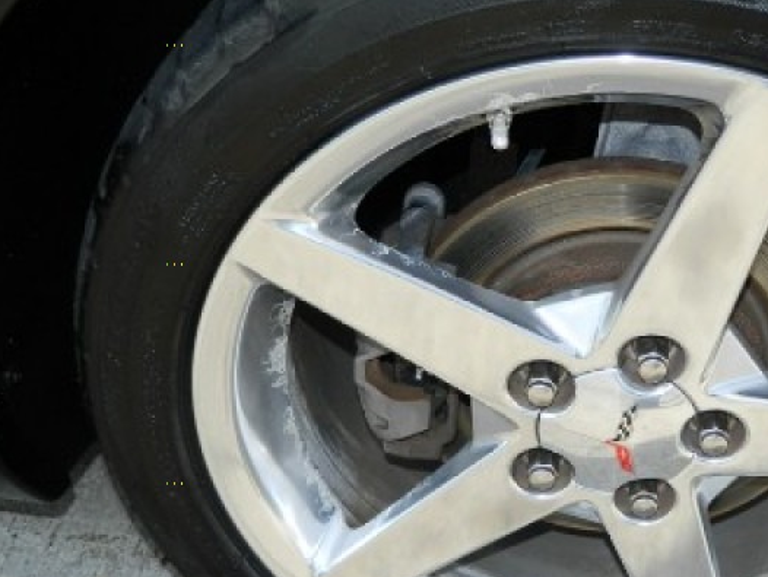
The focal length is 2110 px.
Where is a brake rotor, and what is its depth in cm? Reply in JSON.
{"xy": [606, 244], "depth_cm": 134.4}
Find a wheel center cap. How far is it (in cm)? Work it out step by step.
Position in the image: (619, 431)
Endpoints: (539, 430), (681, 433)
Span in the image = √((681 - 539)² + (433 - 430)²) = 142 px
True span ≈ 8.5 cm
Depth = focal length · true span / span in the image = 2110 · 8.5 / 142 = 126.3 cm
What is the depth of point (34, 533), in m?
1.563
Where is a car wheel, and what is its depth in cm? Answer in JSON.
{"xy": [621, 291], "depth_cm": 123.0}
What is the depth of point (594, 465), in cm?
128.4
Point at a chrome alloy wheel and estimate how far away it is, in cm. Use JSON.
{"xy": [622, 415], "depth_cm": 126.3}
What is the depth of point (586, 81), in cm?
115.7
